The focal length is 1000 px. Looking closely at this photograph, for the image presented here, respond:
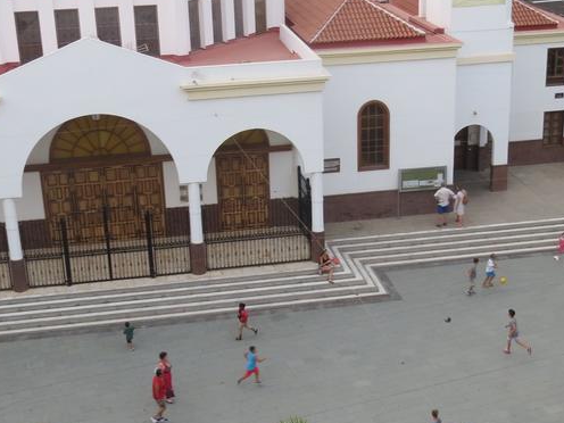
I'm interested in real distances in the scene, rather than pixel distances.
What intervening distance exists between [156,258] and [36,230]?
387cm

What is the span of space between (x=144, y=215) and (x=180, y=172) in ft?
8.84

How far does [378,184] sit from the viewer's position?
109ft

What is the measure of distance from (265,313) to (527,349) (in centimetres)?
732

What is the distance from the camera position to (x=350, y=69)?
3186cm

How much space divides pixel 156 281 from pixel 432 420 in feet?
34.2

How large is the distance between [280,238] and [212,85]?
5776mm

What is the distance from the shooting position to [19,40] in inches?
1199

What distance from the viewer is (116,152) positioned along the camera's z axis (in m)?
30.9

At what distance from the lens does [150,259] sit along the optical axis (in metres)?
29.7

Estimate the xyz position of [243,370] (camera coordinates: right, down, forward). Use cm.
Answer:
(-95, 400, 2526)

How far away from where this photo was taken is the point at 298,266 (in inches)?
1194

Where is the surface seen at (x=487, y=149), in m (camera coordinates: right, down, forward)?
(7.35, -2.22, 35.79)

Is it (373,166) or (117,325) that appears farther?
(373,166)

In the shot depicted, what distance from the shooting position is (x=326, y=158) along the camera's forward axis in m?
32.7

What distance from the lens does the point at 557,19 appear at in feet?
118

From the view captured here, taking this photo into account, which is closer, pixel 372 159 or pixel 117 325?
pixel 117 325

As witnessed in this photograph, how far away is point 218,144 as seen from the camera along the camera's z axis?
2927 cm

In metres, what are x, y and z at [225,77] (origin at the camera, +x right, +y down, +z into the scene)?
(-1.60, -3.80, 28.69)

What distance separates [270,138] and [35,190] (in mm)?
7352
